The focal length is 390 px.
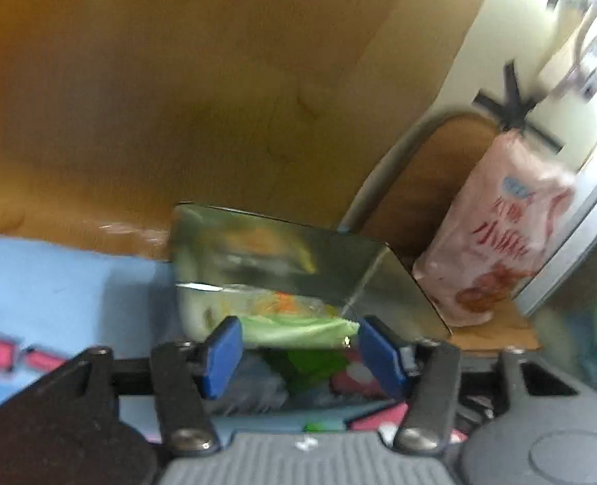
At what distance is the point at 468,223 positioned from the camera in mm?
363

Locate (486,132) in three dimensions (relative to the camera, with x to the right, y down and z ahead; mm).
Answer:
(204, -119, 369)

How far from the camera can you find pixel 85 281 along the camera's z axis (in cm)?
25.6

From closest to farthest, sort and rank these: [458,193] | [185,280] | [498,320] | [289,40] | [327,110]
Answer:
[185,280] → [289,40] → [327,110] → [458,193] → [498,320]

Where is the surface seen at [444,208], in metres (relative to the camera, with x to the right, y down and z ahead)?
(0.166, -0.039, 0.413)

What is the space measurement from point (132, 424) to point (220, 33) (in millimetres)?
262

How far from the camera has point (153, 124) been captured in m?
0.273

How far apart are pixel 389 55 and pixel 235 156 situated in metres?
0.154

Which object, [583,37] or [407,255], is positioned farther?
[407,255]

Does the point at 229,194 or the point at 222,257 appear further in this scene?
the point at 229,194

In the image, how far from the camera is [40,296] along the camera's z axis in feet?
0.738

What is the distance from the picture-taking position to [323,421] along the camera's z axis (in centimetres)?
25.8

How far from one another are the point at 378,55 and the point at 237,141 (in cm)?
13.5

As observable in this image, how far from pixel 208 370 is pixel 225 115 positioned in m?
0.235

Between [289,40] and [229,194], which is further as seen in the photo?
[229,194]

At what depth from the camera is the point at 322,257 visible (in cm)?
29.5

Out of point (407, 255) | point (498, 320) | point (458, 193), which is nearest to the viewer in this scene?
point (458, 193)

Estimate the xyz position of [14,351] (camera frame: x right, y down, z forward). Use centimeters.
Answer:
(-17.8, 6.9, 18.4)

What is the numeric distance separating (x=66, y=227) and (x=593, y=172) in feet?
2.401

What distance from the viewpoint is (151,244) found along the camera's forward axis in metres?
0.318

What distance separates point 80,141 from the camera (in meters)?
0.260

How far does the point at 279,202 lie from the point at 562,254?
533 mm

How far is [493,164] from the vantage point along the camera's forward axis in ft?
1.095
